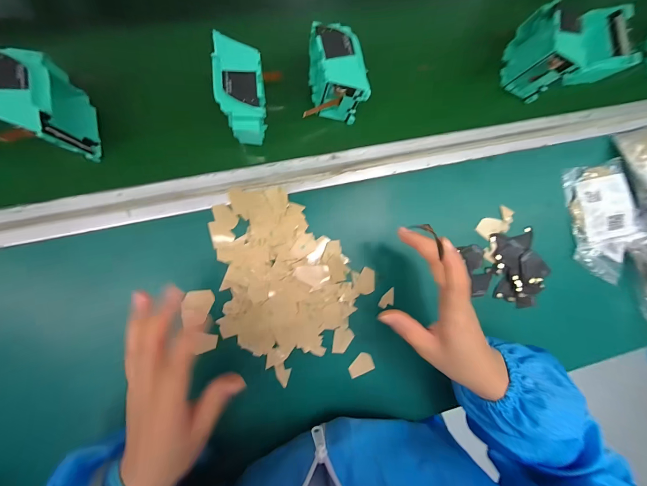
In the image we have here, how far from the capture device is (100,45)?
326 millimetres

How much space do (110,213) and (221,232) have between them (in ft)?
0.364

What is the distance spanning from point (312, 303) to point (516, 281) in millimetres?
262

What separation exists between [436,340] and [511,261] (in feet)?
0.618

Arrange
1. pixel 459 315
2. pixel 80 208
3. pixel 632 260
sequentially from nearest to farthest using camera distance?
pixel 459 315 < pixel 80 208 < pixel 632 260

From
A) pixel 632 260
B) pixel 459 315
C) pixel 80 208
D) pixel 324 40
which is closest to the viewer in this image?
pixel 459 315

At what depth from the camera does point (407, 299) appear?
335 millimetres

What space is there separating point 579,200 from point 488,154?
142mm

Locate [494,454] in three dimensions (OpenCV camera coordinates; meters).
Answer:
(0.193, 0.239, 0.313)

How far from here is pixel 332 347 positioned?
0.325 metres

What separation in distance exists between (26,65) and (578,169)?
0.590m

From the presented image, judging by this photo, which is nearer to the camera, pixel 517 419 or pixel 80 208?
pixel 517 419

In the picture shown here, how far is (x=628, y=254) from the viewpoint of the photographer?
37.2 centimetres

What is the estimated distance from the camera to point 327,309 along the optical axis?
31.9 cm

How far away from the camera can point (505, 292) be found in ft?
1.169

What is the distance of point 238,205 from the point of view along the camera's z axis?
30.8 centimetres

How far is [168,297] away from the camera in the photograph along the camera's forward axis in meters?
0.206

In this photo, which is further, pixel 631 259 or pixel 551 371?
pixel 631 259

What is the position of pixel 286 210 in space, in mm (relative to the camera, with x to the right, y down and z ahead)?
(-41, -36, 312)

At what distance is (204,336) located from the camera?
0.302 m

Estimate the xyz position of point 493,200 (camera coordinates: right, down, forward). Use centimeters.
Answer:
(21.7, -5.4, 35.5)

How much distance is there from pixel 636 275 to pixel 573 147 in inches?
7.71
